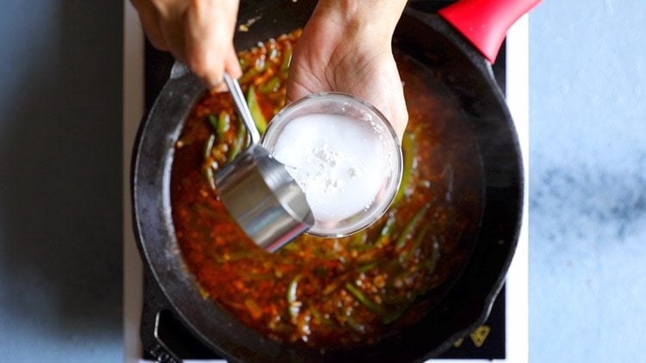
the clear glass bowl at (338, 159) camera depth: 68.3 cm
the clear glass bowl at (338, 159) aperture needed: 8.8 cm
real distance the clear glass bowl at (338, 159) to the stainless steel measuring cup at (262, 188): 5.6 cm
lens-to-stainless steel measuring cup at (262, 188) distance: 65.4 cm
